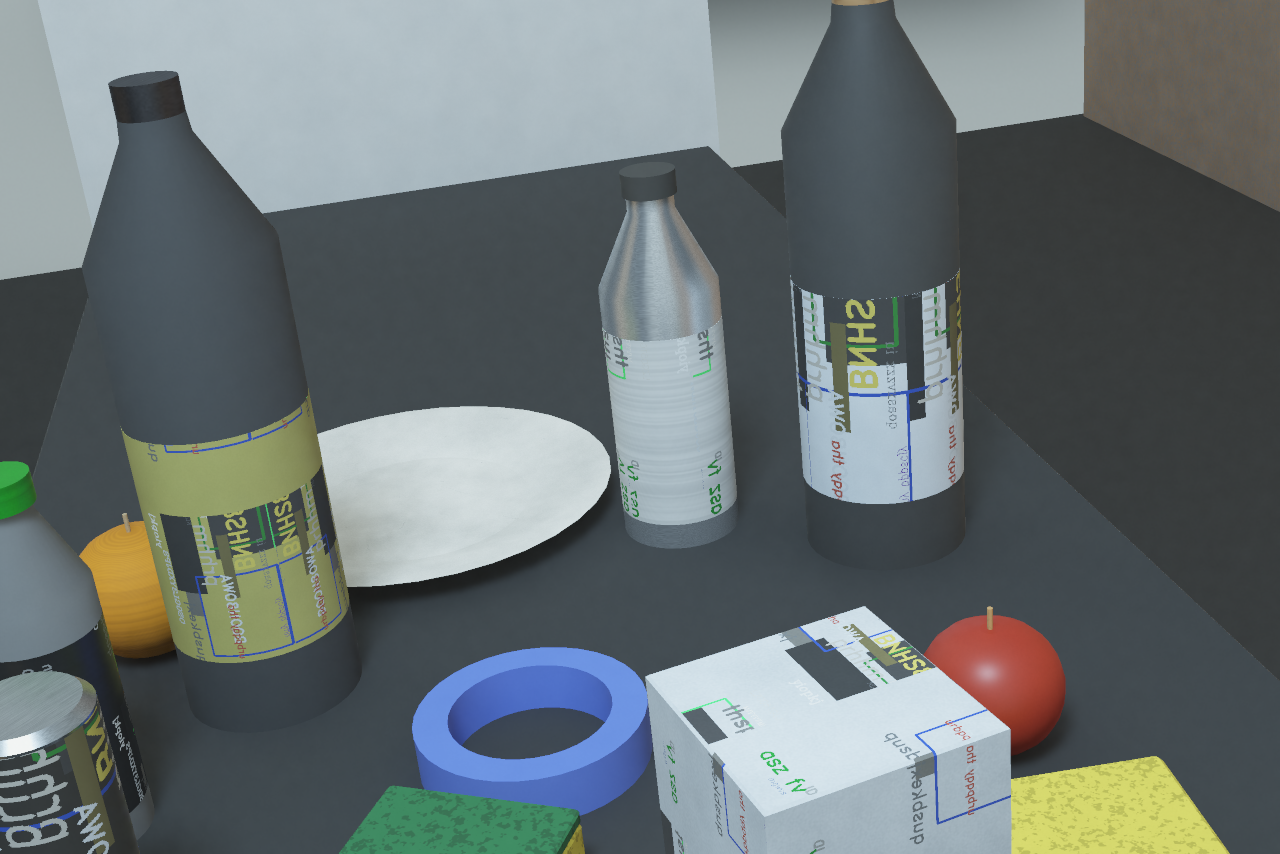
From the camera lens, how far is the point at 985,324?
147.33 inches

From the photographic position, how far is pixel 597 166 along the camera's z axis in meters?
1.72

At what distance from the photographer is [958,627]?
2.395 ft

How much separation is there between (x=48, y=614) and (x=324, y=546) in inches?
5.98

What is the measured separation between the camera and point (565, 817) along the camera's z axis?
2.200 ft

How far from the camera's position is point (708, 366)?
90.7cm

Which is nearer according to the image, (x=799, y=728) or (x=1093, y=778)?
(x=799, y=728)

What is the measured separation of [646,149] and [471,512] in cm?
82.0

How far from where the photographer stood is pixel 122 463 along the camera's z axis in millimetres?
1132

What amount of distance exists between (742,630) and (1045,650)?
0.18m

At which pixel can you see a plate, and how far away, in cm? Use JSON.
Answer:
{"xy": [454, 488], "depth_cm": 103.4}

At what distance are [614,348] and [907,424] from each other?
0.539ft

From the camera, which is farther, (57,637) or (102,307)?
(102,307)

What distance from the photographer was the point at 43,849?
593 millimetres

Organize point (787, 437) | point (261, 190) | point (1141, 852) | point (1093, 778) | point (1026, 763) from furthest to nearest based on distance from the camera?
point (261, 190) > point (787, 437) > point (1026, 763) > point (1093, 778) > point (1141, 852)

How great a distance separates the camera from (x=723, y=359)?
921 mm

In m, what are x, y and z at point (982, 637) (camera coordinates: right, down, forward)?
(0.147, 0.091, 0.717)

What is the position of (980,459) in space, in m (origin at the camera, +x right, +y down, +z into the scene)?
(0.206, 0.020, 1.007)
